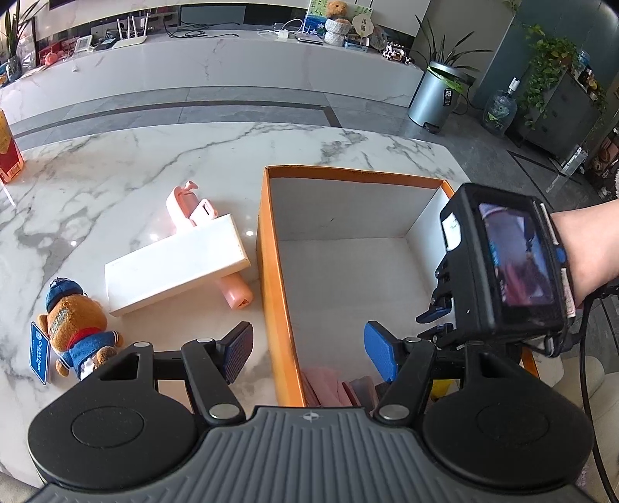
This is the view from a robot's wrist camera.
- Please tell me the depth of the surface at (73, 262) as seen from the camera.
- Around 28 cm.
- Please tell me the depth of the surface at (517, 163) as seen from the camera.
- Around 181 cm.
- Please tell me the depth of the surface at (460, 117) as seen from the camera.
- Around 197 cm.
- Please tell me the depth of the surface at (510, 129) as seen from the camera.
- Around 204 cm.
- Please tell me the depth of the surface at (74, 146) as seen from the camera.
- Around 39 cm.
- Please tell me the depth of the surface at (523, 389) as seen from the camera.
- Around 6 cm.
